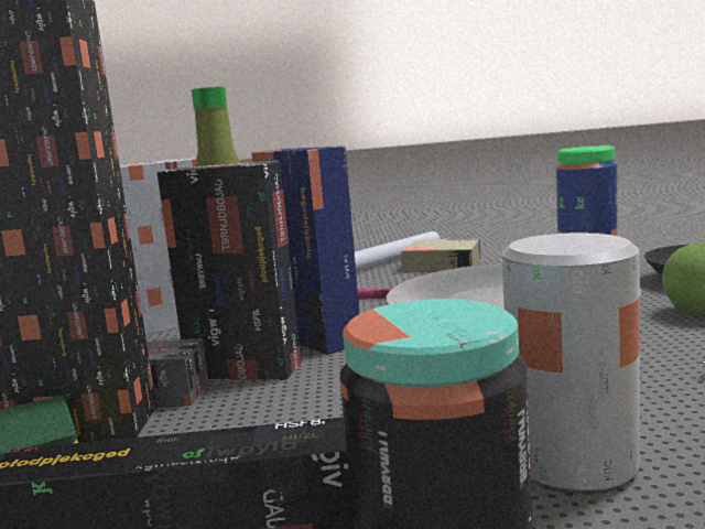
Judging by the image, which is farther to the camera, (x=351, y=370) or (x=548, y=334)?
(x=548, y=334)

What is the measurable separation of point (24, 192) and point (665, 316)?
520 mm

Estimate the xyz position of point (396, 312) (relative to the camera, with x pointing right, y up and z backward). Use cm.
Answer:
(1.8, -2.0, -29.1)

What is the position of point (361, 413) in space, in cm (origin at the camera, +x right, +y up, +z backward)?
(0.4, -5.6, -25.8)

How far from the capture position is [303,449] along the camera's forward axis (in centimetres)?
32.3

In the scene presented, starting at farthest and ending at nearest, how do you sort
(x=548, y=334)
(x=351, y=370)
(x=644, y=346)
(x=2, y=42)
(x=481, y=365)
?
(x=644, y=346)
(x=2, y=42)
(x=548, y=334)
(x=351, y=370)
(x=481, y=365)

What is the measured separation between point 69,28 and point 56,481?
0.826 feet

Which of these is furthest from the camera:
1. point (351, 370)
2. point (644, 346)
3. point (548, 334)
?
point (644, 346)

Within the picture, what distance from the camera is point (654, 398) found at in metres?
0.45

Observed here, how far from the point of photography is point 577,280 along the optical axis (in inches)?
12.49

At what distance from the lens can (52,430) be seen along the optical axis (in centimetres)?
38.8

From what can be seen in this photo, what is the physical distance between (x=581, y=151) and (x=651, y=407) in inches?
15.66

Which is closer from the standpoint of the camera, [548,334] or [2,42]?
[548,334]

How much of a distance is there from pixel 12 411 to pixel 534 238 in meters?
0.33

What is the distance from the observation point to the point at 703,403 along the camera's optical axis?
16.97 inches

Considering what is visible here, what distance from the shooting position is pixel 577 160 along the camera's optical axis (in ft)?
2.51

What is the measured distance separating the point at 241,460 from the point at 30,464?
0.10m

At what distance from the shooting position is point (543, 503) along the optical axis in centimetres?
33.9

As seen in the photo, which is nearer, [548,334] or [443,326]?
[443,326]

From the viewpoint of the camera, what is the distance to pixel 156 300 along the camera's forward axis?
691 mm

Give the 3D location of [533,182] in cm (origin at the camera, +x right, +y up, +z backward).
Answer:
(46.9, 21.3, -178.1)

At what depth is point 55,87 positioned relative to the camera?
40.5 cm

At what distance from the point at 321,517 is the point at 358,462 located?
0.241 ft
